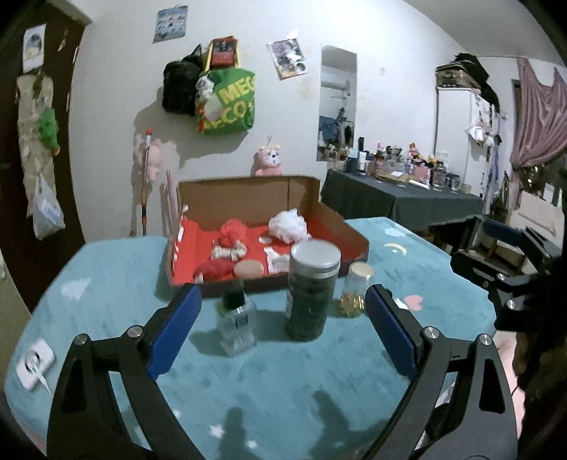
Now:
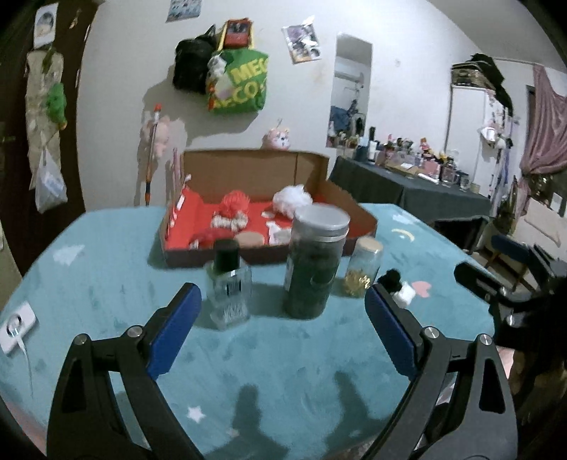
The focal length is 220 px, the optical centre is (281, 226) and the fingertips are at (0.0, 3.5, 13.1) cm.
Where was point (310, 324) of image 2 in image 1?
[311, 345]
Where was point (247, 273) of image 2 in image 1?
[252, 307]
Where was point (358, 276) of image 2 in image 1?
[353, 297]
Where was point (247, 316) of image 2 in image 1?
[254, 343]
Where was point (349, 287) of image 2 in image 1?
[345, 308]
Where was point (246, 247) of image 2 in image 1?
[248, 279]
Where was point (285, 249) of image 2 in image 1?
[283, 278]
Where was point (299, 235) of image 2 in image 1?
[296, 273]
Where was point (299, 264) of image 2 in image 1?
[297, 297]
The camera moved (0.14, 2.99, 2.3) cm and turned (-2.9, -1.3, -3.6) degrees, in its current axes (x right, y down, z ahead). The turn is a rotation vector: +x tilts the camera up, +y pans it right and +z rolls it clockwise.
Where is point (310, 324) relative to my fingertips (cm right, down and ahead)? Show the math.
Same point in image 1: (311, 345)
Lens distortion: too large to triangulate
Estimated depth ≈ 24.0 cm
Right of the camera ≈ 3.4 cm
Down from the camera ≈ 11.7 cm
Offset = (right, down, depth) - fingertips = (3.4, 11.7, 24.0) - (0.0, 3.5, 13.1) = (3.4, 8.2, 10.9) cm
Would the fingertips close on that exact spot? no
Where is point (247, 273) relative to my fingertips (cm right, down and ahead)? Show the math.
Same point in image 1: (252, 307)
Lens distortion: too large to triangulate
Estimated depth ≈ 21.0 cm
Right of the camera = (x - centre x) · depth / focal length = (247 - 281) · 21.0 / 220 = -3.2 cm
Down from the camera = (y - centre y) · depth / focal length = (273 - 226) · 21.0 / 220 = 4.5 cm
Offset = (right, down, depth) - fingertips = (-3.2, 4.5, 21.0) - (0.0, 3.5, 13.1) = (-3.2, 1.0, 7.9) cm
Would the fingertips close on that exact spot? no
